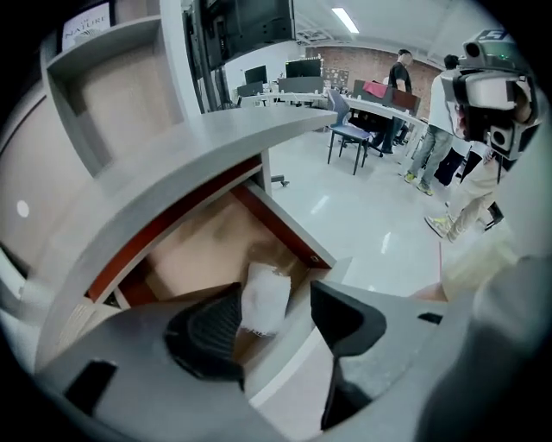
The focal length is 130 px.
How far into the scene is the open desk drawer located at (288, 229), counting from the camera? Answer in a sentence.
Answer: The camera sees the open desk drawer located at (288, 229) at a depth of 0.152 m.
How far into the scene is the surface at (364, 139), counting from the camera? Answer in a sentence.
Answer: The camera sees the surface at (364, 139) at a depth of 1.007 m.
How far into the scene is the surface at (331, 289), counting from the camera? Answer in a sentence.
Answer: The camera sees the surface at (331, 289) at a depth of 0.071 m.
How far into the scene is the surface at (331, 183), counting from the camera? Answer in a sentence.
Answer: The camera sees the surface at (331, 183) at a depth of 1.248 m.
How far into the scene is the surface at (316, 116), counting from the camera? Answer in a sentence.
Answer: The camera sees the surface at (316, 116) at a depth of 0.091 m.
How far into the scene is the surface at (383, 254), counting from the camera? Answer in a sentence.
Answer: The camera sees the surface at (383, 254) at a depth of 0.763 m.
